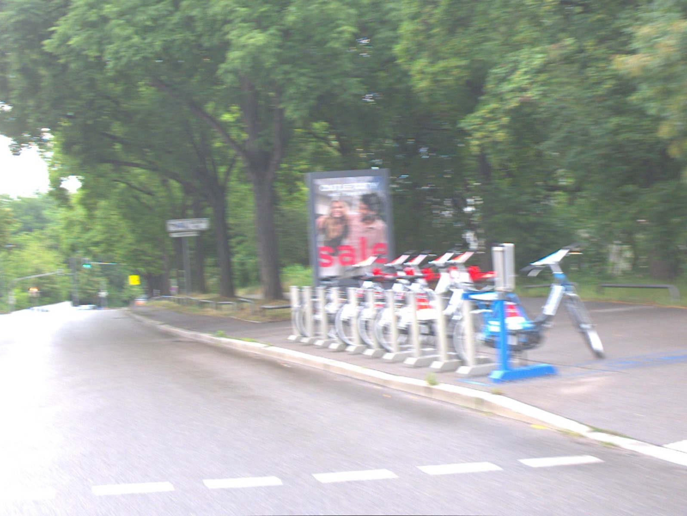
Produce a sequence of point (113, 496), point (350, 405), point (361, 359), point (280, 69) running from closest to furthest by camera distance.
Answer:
point (113, 496)
point (350, 405)
point (361, 359)
point (280, 69)

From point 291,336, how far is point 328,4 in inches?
217

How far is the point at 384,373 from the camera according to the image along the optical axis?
15.6 meters

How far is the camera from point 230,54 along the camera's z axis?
27340mm

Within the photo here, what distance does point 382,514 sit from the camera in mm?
8197

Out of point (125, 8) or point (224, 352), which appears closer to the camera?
point (224, 352)

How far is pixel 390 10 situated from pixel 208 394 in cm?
1288

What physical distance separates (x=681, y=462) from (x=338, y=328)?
10373 millimetres

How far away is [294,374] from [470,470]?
304 inches

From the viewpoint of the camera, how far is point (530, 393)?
491 inches

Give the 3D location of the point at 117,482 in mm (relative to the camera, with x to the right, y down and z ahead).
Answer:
(-1455, 1428, 9470)

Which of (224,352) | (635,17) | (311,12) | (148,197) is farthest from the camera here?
(148,197)

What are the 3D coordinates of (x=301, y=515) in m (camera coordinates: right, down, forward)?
(-0.23, 1.42, 8.20)

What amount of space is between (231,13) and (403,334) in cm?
981

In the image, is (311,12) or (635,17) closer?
(635,17)

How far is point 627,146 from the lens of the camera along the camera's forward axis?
71.9ft

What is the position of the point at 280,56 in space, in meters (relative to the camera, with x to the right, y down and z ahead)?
(-1.03, -3.25, 23.96)

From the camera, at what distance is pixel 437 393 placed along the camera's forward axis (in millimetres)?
13627

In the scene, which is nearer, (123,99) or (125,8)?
(125,8)

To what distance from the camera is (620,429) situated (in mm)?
10614

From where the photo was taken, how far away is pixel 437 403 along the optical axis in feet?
44.0

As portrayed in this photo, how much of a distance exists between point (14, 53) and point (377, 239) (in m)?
10.8

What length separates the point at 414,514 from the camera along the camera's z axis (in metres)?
8.13
